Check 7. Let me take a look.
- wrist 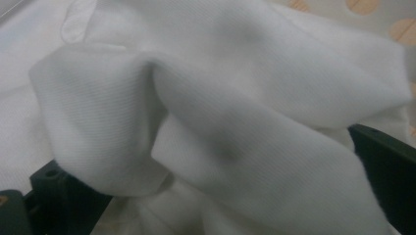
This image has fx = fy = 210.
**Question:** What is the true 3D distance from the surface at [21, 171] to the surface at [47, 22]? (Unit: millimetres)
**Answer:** 88

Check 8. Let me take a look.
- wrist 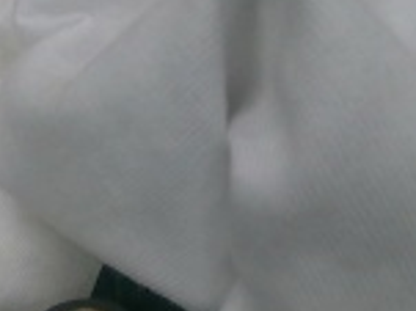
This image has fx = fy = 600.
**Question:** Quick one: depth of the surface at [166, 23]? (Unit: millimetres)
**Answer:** 69

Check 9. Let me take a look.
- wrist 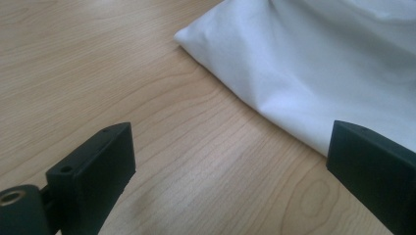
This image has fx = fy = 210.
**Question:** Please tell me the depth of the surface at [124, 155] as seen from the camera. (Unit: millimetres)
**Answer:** 85

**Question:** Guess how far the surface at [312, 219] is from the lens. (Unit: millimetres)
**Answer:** 115

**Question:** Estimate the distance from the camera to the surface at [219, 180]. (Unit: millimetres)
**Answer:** 123

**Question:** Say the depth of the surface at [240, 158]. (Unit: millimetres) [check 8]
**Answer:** 69

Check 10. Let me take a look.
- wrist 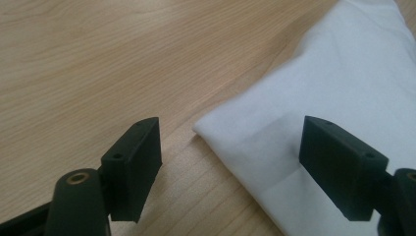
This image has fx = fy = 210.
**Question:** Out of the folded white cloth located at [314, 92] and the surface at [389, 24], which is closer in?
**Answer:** folded white cloth located at [314, 92]

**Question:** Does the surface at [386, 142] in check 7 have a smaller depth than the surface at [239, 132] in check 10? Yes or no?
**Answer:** Yes.

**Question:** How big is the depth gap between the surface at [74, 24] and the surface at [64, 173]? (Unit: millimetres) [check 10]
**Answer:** 42

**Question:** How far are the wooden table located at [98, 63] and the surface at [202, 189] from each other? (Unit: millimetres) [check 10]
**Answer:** 108

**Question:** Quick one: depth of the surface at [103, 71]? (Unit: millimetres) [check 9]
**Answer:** 163

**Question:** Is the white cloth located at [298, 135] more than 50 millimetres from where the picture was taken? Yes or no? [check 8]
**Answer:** Yes.

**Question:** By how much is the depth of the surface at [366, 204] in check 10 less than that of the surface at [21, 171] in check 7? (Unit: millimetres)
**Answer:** 35

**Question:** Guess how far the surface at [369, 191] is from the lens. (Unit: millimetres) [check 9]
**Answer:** 64

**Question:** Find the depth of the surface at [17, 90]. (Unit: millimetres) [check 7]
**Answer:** 122

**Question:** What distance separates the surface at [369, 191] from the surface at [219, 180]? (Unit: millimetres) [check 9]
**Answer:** 75

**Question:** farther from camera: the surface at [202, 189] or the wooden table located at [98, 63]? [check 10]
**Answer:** wooden table located at [98, 63]

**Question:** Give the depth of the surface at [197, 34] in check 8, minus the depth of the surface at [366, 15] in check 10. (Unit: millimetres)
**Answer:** -71

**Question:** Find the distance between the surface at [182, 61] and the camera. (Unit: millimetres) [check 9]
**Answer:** 175

